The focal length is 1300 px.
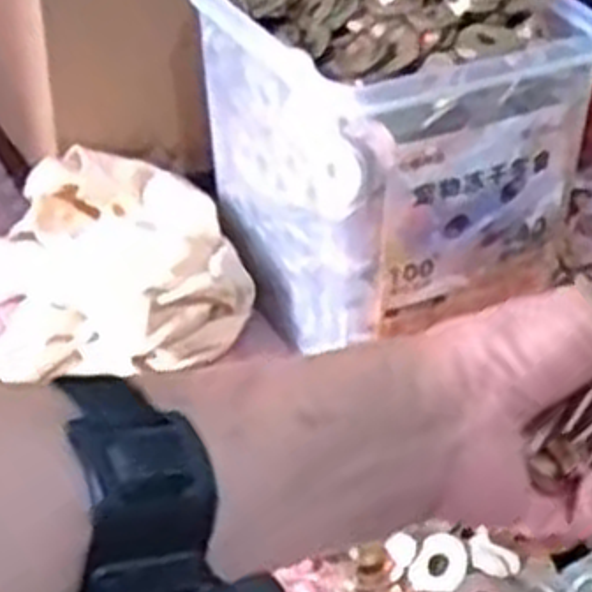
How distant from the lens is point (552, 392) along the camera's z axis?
428mm

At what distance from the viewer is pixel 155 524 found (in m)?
0.351

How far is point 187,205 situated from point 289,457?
0.291m

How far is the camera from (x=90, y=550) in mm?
340

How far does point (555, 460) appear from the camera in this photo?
0.454m

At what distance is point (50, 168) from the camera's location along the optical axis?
65.2 cm

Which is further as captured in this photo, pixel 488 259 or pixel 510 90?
pixel 488 259

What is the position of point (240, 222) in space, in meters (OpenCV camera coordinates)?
(-0.027, -0.036, 0.637)

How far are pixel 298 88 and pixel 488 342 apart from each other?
0.558 ft

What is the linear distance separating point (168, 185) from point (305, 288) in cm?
10.9

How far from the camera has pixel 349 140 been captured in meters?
0.532

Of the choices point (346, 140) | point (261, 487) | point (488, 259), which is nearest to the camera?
point (261, 487)

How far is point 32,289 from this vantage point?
64.6cm

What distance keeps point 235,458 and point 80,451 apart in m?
0.046

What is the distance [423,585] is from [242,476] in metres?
0.154

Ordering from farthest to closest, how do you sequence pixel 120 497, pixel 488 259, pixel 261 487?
1. pixel 488 259
2. pixel 261 487
3. pixel 120 497

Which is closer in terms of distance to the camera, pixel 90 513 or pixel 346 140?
pixel 90 513

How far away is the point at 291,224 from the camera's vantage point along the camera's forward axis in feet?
1.925

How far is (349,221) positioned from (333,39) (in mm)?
83

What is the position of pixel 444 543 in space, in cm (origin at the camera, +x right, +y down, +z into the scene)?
(5.8, 9.6, 50.4)

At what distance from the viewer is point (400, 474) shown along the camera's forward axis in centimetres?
40.7

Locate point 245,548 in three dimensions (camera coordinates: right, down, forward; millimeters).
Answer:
(-14, 74, 384)

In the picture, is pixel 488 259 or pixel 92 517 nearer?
pixel 92 517
